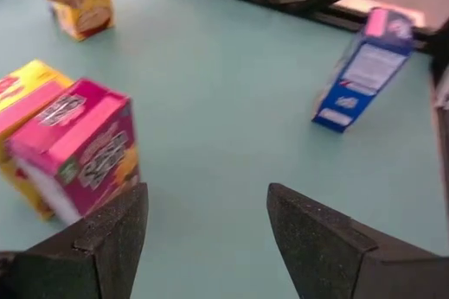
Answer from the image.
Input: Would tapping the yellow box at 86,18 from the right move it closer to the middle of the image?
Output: no
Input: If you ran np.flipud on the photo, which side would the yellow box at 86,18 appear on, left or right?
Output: left
